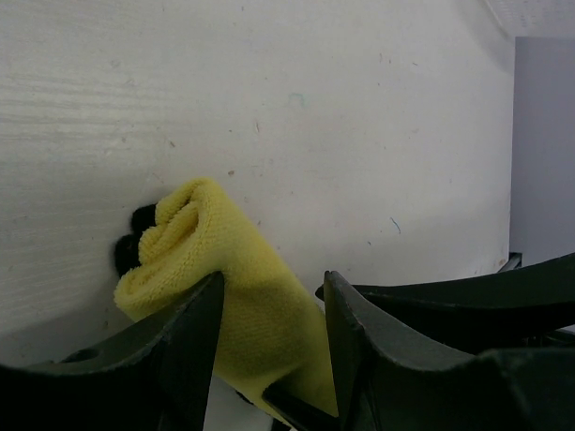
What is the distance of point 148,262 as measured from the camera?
13.3cm

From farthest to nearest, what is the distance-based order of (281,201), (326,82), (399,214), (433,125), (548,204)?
1. (548,204)
2. (433,125)
3. (399,214)
4. (326,82)
5. (281,201)

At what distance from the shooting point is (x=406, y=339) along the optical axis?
7.9cm

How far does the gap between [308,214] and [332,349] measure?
0.362ft

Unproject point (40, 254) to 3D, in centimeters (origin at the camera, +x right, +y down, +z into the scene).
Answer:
(-8.2, 1.3, 12.1)

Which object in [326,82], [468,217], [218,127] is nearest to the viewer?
[218,127]

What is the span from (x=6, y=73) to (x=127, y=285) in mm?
77

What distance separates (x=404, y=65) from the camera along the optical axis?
305mm

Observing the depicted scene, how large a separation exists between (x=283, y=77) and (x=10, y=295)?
0.157 metres

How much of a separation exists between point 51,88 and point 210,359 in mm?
104

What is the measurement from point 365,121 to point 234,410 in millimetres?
204

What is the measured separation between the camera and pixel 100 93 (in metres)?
0.132

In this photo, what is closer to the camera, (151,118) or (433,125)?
(151,118)

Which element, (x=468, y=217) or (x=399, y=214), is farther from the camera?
(x=468, y=217)

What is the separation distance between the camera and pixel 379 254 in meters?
0.291

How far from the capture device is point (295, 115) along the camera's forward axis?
209 millimetres

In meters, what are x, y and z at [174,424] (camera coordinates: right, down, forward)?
(-0.026, 0.048, 0.084)

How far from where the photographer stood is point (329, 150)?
235 millimetres

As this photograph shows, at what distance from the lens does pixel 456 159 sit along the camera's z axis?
1.347 ft

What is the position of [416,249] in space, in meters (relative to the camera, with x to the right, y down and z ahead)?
(0.123, 0.033, 0.345)

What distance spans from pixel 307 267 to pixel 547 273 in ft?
0.417

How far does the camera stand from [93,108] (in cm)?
13.1
